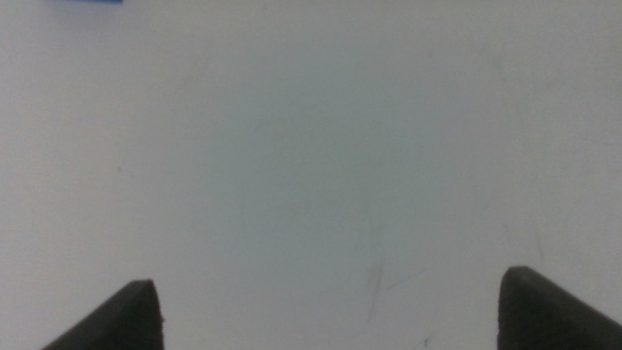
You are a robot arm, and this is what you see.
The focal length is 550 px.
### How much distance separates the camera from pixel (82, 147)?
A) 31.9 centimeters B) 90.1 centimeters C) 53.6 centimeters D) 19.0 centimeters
A

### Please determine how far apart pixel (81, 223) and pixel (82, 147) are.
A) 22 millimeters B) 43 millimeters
B

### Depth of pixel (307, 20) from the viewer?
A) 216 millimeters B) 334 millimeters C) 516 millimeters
B

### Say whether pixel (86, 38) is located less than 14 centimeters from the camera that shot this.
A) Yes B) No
B

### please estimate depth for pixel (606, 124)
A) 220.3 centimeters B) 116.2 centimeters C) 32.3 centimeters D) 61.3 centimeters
C

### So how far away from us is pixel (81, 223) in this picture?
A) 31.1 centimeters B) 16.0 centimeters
A

